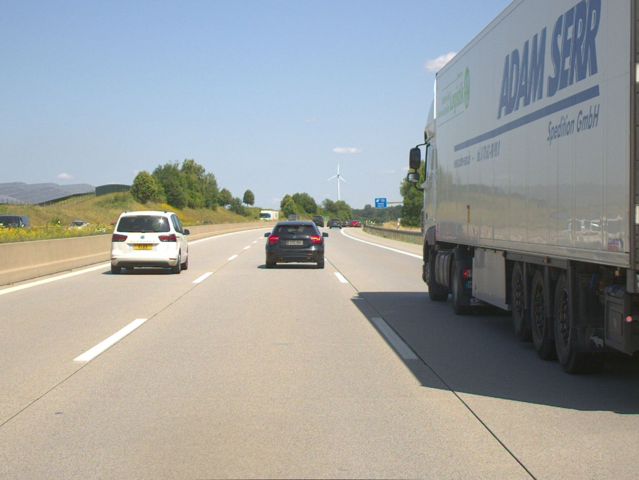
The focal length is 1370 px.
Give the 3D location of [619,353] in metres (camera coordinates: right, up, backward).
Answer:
(2.52, -0.94, -11.51)

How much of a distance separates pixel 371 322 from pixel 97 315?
4.35 meters

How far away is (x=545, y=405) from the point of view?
11194 millimetres

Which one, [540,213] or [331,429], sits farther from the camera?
[540,213]

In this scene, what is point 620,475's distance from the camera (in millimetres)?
8155

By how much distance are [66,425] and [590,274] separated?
5.34 m

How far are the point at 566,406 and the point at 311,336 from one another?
6677 millimetres

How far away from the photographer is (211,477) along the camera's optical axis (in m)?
8.02

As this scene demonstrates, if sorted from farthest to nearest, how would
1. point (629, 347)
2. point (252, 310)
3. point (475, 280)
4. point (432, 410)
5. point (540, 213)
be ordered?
1. point (252, 310)
2. point (475, 280)
3. point (540, 213)
4. point (629, 347)
5. point (432, 410)

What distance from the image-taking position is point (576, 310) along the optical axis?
43.8 ft

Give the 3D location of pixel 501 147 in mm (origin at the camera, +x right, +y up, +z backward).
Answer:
(2313, 1178, -17476)

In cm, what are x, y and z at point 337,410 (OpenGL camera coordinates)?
(14, -133, -1081)

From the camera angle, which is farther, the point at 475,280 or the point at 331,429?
the point at 475,280

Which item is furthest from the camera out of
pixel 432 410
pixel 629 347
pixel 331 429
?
pixel 629 347

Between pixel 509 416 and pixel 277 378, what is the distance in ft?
9.82

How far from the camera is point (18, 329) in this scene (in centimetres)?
1832

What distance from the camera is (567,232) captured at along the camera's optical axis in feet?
43.2

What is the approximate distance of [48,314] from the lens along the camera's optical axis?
68.8 feet

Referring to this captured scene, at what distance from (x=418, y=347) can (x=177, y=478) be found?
327 inches

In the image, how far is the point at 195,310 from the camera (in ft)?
72.0

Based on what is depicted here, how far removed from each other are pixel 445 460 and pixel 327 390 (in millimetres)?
3393

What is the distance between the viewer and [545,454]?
8.81 meters

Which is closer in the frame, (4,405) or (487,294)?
(4,405)
